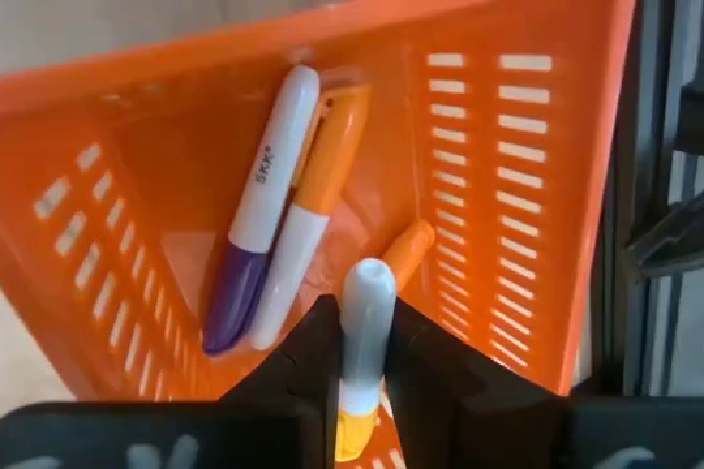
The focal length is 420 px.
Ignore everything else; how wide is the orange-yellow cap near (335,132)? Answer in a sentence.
I'd estimate 0.014m.
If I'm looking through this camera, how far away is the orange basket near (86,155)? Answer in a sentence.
That's 0.092m.
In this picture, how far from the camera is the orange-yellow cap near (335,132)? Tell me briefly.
Depth: 0.116m.
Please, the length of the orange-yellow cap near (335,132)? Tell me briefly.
Looks like 0.036m.
